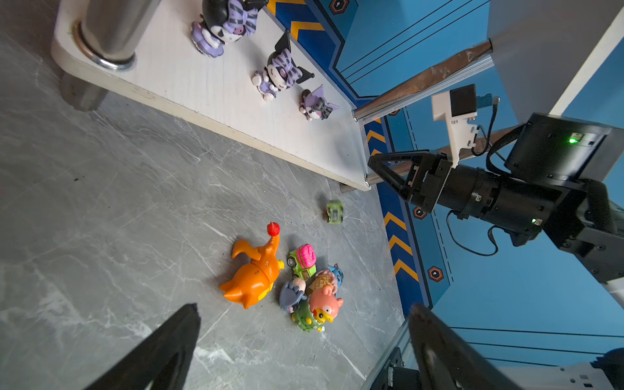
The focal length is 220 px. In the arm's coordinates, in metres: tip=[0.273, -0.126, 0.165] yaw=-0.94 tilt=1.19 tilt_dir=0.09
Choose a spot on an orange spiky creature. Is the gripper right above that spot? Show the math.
Orange spiky creature: at (250, 285)
Spot straight below the gripper: (150, 313)
Gap right in the image ≈ 0.073 m
Gap up in the image ≈ 0.021 m
Image right, in the arm's axes = (cos(yaw), sin(yaw)) = (cos(-0.94), sin(-0.94)) = (0.590, -0.808)
Image up, in the arm's axes = (-sin(yaw), cos(yaw)) = (0.808, 0.590)
Move = gap right × image right + gap up × image up = 0.073 × (0.590, -0.808) + 0.021 × (0.808, 0.590) = (0.060, -0.047) m
Goal = tip + move = (0.273, -0.126) + (0.060, -0.047) = (0.333, -0.173) m
Length of the move = √(0.060² + (-0.047)²) = 0.076 m
Lined up (within 0.02 m)? 0.076 ≥ 0.02, so no
